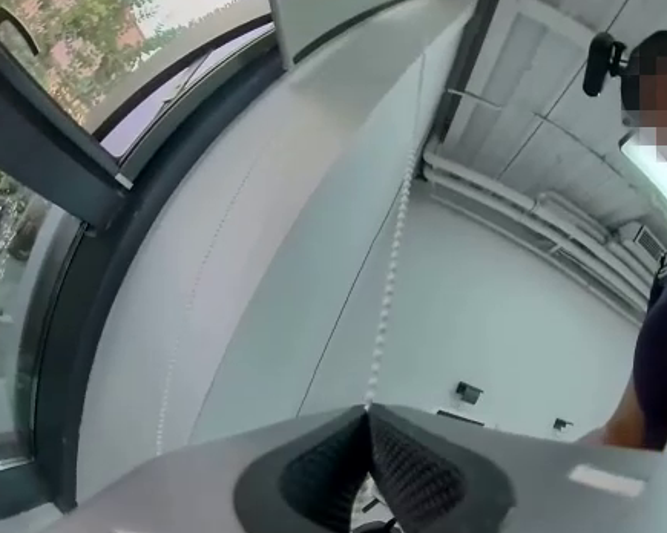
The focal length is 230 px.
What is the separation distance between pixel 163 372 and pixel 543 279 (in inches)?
105.75

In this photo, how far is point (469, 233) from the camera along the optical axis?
1.922 meters

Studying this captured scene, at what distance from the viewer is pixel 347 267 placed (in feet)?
2.533

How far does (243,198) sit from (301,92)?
24.8 cm

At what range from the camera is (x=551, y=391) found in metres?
1.358

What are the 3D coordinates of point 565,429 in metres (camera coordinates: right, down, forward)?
(2.139, 1.496, 1.195)

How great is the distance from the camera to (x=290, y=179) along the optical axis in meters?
0.320

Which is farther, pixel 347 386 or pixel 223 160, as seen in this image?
pixel 347 386

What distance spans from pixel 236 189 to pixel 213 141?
0.448 feet

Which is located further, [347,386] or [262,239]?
[347,386]

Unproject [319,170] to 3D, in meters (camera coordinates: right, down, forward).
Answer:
(-0.021, -0.135, 0.320)

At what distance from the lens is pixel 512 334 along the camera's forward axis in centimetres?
158.3

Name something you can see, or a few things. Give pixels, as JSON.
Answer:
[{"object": "bead cord", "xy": [391, 274]}]

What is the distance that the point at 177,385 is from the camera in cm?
24.7

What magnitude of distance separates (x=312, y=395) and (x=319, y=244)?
1415 millimetres

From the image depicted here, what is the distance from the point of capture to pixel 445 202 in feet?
6.512

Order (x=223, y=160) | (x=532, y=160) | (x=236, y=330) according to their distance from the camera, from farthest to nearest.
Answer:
(x=532, y=160) → (x=223, y=160) → (x=236, y=330)

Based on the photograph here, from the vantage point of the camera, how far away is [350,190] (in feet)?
1.469
